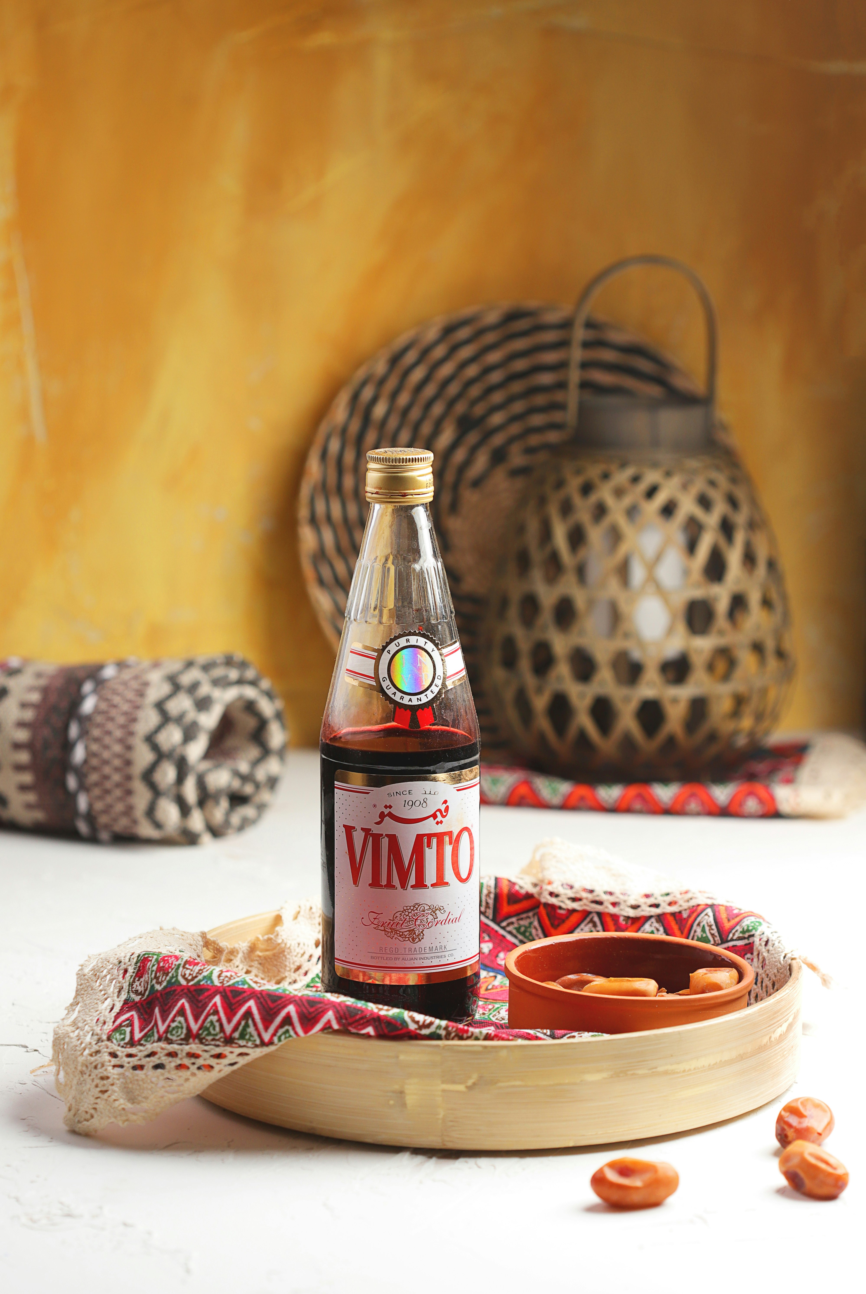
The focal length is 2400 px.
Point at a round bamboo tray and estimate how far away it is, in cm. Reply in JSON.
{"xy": [518, 1078], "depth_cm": 112.5}
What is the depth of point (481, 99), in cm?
200.1
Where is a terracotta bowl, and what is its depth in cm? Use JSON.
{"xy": [619, 962], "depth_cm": 123.7}
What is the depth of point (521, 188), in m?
2.021
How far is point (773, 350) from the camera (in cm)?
205.7
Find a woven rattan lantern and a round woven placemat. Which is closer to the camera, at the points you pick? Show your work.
Woven rattan lantern: pixel (637, 590), depth ≈ 179.8 cm
Round woven placemat: pixel (470, 443), depth ≈ 202.6 cm
Comparison: 179.8 < 202.6
Closer to the camera: woven rattan lantern
